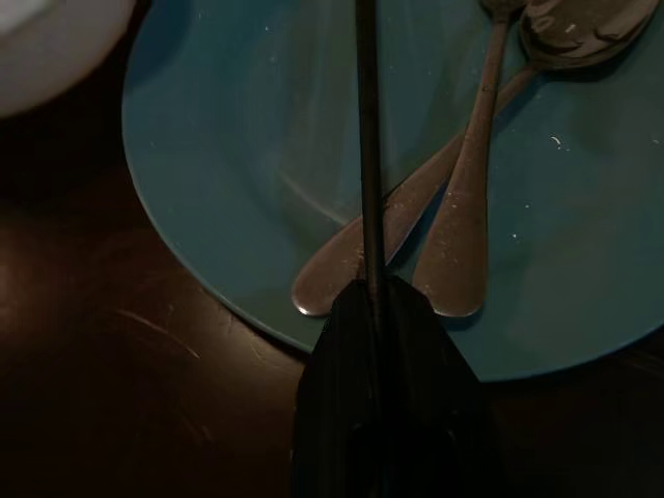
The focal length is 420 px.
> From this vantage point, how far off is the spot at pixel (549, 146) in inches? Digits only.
5.3
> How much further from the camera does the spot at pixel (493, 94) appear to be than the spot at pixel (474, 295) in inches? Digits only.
1.0
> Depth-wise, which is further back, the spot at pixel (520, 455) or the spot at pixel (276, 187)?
spot at pixel (276, 187)
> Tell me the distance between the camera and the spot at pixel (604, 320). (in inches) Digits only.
4.2
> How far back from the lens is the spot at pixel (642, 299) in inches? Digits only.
4.3
